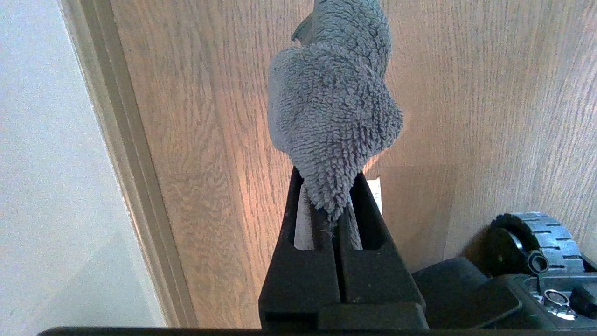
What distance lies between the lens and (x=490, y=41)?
16.22 inches

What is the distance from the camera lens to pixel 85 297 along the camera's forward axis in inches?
14.43

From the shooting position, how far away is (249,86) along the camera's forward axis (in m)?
0.438

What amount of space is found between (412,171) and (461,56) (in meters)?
0.182

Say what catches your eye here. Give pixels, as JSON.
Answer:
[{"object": "cloth", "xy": [333, 112]}]

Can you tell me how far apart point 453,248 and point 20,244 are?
0.611 m

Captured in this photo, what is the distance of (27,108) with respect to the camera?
0.956ft

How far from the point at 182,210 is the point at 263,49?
0.972ft

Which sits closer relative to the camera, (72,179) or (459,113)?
(72,179)

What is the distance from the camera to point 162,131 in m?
0.464

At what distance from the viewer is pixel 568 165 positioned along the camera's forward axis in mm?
484

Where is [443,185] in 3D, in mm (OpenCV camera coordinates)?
(241, 20, 505)

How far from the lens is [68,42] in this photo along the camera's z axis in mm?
340

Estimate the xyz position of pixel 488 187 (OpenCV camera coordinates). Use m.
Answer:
(0.316, 0.023, 0.503)

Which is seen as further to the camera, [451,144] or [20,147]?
[451,144]

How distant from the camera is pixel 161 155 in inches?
18.95

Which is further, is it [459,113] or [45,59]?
[459,113]

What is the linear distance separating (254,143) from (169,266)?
270mm
